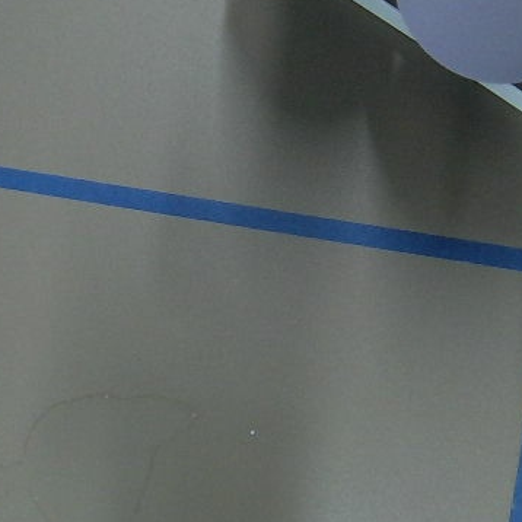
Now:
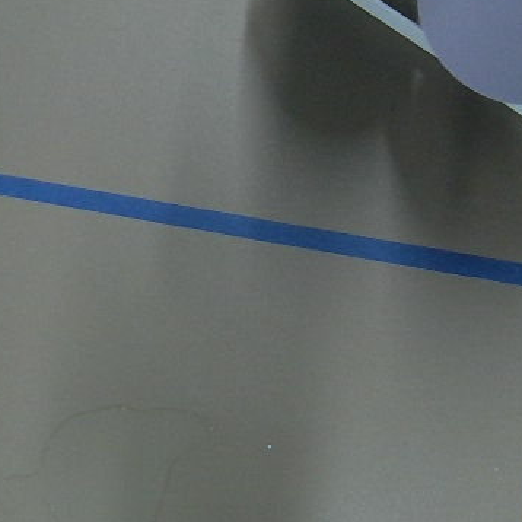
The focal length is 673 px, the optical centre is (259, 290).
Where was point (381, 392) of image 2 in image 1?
[364, 377]
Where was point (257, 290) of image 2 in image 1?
[239, 277]
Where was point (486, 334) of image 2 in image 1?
[468, 317]
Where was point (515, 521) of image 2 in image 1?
[499, 502]
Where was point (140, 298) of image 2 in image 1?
[123, 285]
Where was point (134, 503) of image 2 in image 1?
[120, 491]
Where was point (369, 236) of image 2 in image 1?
[351, 221]
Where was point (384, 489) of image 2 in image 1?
[368, 473]
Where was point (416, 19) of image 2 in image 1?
[393, 2]
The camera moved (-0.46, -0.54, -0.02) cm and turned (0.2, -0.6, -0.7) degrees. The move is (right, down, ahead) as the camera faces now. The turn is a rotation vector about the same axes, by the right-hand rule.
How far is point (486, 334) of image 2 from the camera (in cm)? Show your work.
Same point in image 1: (468, 317)
Lens distortion: small
Corrected for the turn = (468, 317) rotated by (-0.2, 0.6, 0.7) degrees = (475, 322)
Disparity in y = 322 - 334 = -12 px
Pixels from centre = 322 - 290 = 32 px
Depth = (focal length * move down - pixels from centre * move ahead) / disparity = (673 * (-0.54) - 32 * (-0.02)) / (-12) = (-363.42 - (-0.64)) / (-12) = -362.78 / (-12) = 30.2 cm
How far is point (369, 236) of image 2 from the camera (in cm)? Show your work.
Same point in image 1: (351, 221)
Lens distortion: small
Corrected for the turn = (351, 221) rotated by (-0.2, 0.6, 0.7) degrees = (359, 224)
Disparity in y = 224 - 236 = -12 px
Pixels from centre = 224 - 290 = -66 px
Depth = (focal length * move down - pixels from centre * move ahead) / disparity = (673 * (-0.54) - (-66) * (-0.02)) / (-12) = (-363.42 - 1.32) / (-12) = -364.74 / (-12) = 30.4 cm
